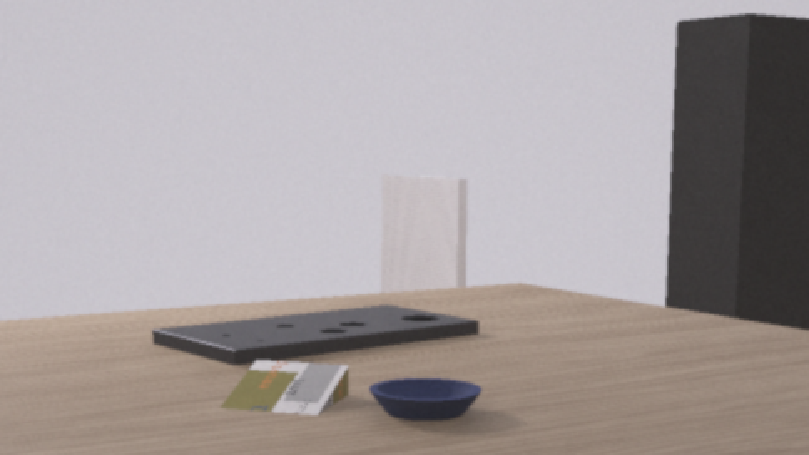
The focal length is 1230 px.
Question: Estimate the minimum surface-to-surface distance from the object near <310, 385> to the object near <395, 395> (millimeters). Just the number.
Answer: 24

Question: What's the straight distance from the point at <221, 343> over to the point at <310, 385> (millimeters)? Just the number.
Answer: 150

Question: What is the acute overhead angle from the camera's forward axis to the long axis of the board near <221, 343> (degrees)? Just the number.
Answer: 50

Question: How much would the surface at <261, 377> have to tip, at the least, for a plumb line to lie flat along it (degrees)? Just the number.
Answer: 72

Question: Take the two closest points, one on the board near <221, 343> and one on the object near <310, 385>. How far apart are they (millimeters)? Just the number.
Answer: 78

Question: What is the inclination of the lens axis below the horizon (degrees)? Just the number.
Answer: 4

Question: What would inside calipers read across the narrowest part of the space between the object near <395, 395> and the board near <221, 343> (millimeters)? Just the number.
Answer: 151

